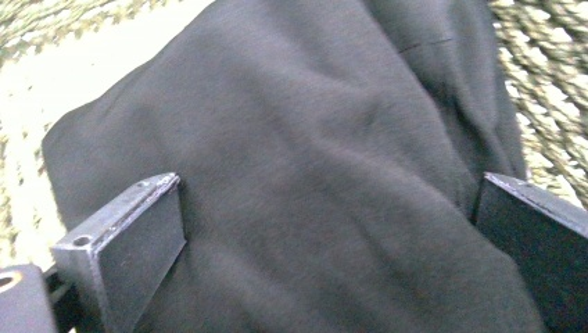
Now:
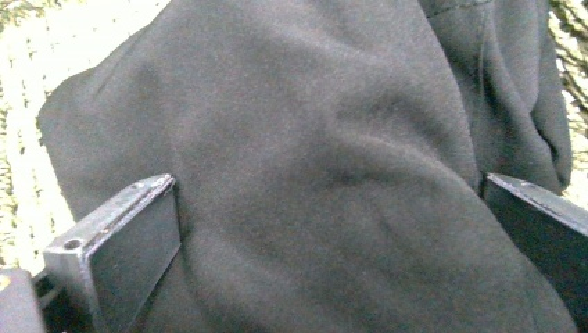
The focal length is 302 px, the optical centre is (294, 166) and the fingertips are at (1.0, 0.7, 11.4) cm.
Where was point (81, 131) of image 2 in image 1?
[82, 156]
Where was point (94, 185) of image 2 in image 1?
[94, 205]
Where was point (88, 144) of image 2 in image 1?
[89, 168]
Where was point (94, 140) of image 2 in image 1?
[96, 164]
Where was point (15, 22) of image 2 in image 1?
[14, 58]
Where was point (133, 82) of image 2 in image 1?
[133, 112]
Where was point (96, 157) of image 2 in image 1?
[97, 179]
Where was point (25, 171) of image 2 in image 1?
[24, 201]
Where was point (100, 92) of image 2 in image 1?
[100, 121]
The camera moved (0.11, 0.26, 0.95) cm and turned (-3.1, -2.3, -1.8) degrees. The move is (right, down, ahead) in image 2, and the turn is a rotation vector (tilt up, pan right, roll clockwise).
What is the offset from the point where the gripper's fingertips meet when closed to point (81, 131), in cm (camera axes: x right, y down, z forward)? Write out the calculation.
In image 1: (82, 156)
Lens distortion: small
With the camera's turn undone = (82, 156) rotated by (3.1, 2.3, 1.8) degrees = (100, 134)
Parallax in x = 100 - 81 = 19 px
Pixels from centre = 100 - 294 = -194 px
Depth = (focal length × move right - pixels from centre × move ahead) / parallax = (302 × 0.11 - (-194) × 0.95) / 19 = (33.22 - (-184.3)) / 19 = 217.52 / 19 = 11.4 cm
Right of the camera = (x - centre x) × depth / focal length = (81 - 294) × 11.4 / 302 = -8.0 cm
Down from the camera = (y - centre y) × depth / focal length = (131 - 166) × 11.4 / 302 = -1.3 cm
Offset = (right, down, depth) - fingertips = (-8.0, -1.3, 11.4) - (1.0, 0.7, 11.4) = (-9.0, -2.0, 0.0) cm
Between the fingers? no
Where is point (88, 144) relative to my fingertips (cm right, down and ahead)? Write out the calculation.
In image 1: (89, 168)
Lens distortion: small, but the point shifts too little to triangulate reliably
Depth by eye ≈ 10.9 cm
Right of the camera = (x - centre x) × depth / focal length = (88 - 294) × 10.9 / 302 = -7.4 cm
Down from the camera = (y - centre y) × depth / focal length = (144 - 166) × 10.9 / 302 = -0.8 cm
Offset = (right, down, depth) - fingertips = (-7.4, -0.8, 10.9) - (1.0, 0.7, 11.4) = (-8.4, -1.5, -0.5) cm
Between the fingers? no
